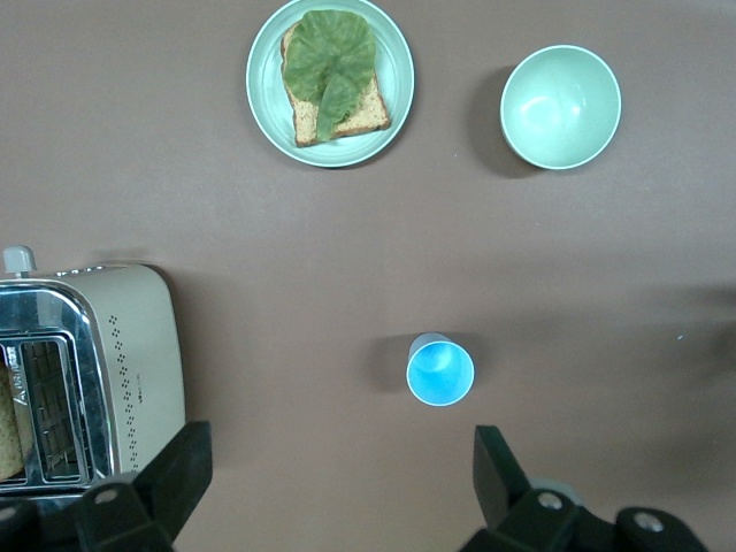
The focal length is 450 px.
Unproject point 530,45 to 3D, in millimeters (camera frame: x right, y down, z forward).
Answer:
(195, -288, 541)

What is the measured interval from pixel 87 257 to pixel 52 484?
27.9cm

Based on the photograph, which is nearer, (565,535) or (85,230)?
(565,535)

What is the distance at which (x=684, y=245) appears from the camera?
1.871ft

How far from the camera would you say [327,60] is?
521 millimetres

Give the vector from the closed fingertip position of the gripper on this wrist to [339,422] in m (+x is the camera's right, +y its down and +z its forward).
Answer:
(-0.033, 0.131, 0.442)

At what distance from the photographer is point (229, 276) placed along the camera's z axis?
581 mm

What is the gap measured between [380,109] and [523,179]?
0.20 metres

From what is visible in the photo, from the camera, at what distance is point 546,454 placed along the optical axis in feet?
2.00

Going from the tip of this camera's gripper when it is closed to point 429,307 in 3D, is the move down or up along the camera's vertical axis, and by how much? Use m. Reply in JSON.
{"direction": "up", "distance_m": 0.027}

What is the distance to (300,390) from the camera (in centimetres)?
60.0

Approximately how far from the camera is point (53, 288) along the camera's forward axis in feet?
1.33

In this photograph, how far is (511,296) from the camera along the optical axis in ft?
1.91

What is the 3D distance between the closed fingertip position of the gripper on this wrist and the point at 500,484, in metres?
0.07

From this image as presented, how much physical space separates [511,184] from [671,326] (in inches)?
11.24

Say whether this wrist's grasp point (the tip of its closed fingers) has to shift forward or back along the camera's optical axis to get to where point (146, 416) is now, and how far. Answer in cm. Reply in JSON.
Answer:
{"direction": "forward", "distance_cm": 32.0}

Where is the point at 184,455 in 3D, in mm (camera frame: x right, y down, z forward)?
(-55, 52, 131)

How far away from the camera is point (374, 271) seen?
1.899 feet

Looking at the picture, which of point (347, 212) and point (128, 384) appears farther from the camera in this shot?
point (347, 212)

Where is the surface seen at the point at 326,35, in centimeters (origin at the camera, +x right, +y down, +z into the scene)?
(-5.3, -28.8, 51.8)

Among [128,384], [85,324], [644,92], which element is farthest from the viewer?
[644,92]

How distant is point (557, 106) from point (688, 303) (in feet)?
1.02

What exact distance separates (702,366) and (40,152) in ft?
2.98

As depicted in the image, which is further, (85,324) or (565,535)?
(85,324)

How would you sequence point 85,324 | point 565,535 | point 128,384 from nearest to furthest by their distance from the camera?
point 565,535 < point 85,324 < point 128,384

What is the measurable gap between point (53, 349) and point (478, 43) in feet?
1.88

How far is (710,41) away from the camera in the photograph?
1.769 ft
